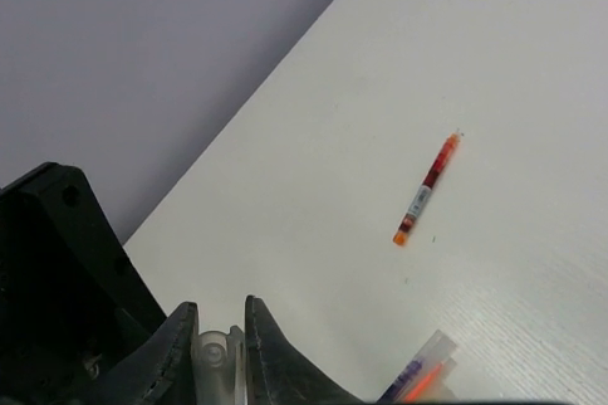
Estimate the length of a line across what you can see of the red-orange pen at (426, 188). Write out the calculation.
Physical size: about 12.0 cm
Edge pixels: (397, 244), (456, 132)
Size in the image = sqrt((456 - 397)^2 + (244 - 132)^2) = 127 px
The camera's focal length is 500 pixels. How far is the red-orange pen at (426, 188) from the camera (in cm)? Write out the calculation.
Distance from the camera = focal length * physical size / size in the image = 500 * 12.0 / 127 = 47.2 cm
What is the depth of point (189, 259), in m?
0.634
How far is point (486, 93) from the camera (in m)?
0.455
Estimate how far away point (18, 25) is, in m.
0.584
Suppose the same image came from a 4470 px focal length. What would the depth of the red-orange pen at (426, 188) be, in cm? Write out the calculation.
Distance from the camera = focal length * physical size / size in the image = 4470 * 12.0 / 127 = 422.4 cm
